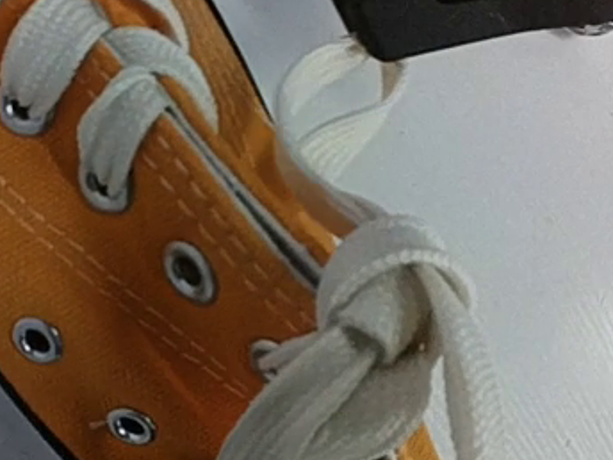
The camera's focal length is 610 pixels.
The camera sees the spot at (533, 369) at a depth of 20.0 centimetres.
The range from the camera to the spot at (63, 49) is 7.8 centimetres.
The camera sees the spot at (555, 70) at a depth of 24.7 centimetres.
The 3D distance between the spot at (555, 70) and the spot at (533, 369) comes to 12.9 centimetres.
